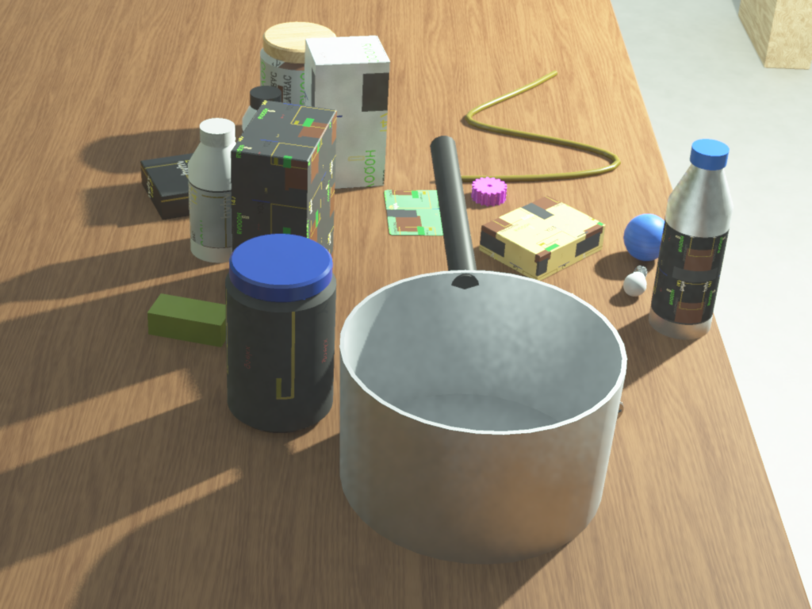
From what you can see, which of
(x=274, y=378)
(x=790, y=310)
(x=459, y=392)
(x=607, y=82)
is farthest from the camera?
(x=790, y=310)

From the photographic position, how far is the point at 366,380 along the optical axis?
1128 mm

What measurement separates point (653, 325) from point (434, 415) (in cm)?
23.7

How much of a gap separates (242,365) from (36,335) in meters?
0.221

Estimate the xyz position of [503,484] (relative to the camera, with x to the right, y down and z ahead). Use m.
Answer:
(0.064, 0.118, 0.990)

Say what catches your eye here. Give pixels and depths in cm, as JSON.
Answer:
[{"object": "block", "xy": [188, 319], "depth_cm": 122.5}]

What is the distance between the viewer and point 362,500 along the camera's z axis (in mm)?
1052

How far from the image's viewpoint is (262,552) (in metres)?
1.030

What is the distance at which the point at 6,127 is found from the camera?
1.543 metres

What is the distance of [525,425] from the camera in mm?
1157

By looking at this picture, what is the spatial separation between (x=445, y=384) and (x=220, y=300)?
0.229 metres

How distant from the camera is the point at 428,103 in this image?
164.0cm

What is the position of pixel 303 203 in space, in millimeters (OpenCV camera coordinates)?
(-82, -80, 1197)

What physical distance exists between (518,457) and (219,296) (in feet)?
1.340

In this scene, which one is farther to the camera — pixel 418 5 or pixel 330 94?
pixel 418 5

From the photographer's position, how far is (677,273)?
4.081ft

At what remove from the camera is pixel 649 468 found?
1127 millimetres

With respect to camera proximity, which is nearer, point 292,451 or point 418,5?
point 292,451
